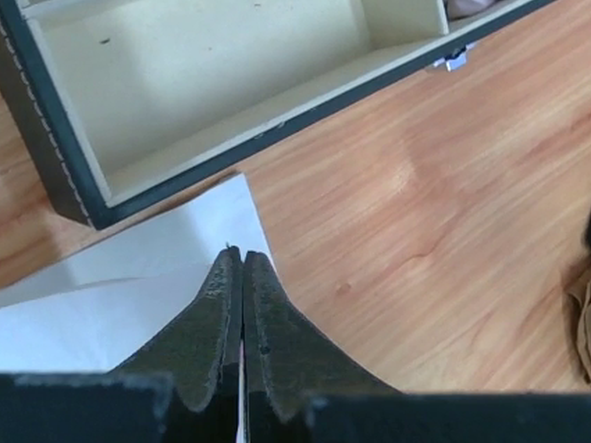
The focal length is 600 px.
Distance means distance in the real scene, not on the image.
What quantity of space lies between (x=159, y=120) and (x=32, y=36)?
0.073 metres

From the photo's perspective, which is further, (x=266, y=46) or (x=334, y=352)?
(x=266, y=46)

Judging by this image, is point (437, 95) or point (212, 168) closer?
point (212, 168)

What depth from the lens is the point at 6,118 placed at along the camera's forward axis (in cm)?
20.0

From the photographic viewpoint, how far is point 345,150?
11.46 inches

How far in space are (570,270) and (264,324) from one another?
1.207 feet

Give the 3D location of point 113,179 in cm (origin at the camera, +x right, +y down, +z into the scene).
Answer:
(-6.2, -1.4, 19.8)

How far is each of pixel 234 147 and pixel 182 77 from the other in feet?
0.168

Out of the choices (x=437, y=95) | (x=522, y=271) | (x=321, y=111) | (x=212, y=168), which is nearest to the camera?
(x=212, y=168)

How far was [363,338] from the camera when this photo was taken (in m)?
0.310

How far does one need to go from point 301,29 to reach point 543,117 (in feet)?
0.632

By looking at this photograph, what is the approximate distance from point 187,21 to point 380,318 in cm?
17.6

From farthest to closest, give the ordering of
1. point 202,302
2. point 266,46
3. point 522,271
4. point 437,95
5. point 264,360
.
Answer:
point 522,271 > point 437,95 > point 266,46 > point 202,302 > point 264,360

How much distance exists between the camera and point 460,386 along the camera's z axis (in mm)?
359

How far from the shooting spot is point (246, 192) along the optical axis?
26.1 centimetres

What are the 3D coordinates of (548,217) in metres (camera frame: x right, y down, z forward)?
(0.160, -0.003, 0.395)

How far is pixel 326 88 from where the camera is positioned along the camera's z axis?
0.234 meters

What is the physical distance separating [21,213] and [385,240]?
0.585 ft

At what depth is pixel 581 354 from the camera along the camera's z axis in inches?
16.42

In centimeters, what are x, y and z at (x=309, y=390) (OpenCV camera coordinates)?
(0.1, 2.0, 7.3)

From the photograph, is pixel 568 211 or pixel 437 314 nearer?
pixel 437 314

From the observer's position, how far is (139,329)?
237 mm

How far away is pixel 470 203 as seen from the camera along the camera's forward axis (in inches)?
13.73
